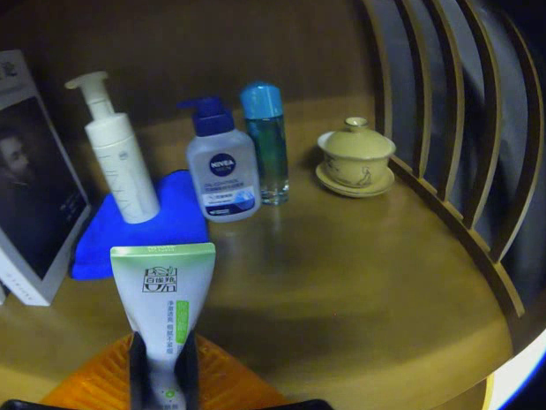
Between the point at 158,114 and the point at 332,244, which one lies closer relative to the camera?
the point at 332,244

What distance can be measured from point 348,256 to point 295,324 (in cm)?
8.5

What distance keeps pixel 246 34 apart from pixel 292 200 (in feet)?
0.728

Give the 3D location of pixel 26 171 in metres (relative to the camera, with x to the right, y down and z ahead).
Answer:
(-0.214, -0.040, 0.186)

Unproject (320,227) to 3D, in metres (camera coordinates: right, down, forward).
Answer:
(0.047, 0.024, 0.276)

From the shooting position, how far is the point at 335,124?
14.42 inches

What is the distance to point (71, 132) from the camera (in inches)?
11.45

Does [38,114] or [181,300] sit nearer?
[181,300]

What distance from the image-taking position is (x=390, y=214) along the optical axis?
0.287 m

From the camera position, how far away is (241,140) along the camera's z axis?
0.801 feet

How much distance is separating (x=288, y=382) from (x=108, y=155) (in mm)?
252

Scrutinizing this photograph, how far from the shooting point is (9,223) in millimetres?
156

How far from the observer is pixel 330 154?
11.51 inches

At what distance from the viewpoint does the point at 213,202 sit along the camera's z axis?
270 mm

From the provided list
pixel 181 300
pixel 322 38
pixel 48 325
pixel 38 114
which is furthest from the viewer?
pixel 322 38

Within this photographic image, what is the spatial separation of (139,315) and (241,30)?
331 mm

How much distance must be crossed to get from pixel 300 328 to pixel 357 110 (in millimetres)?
308

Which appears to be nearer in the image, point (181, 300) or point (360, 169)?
point (181, 300)

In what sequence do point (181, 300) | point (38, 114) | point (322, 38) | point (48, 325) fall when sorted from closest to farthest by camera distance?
point (181, 300) → point (48, 325) → point (38, 114) → point (322, 38)

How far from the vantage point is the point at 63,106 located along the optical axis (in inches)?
10.61

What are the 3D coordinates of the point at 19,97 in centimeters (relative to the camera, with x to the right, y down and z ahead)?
(-22.6, -13.0, 17.9)

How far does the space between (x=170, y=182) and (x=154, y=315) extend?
25.1 centimetres

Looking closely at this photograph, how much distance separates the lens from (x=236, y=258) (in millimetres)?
245
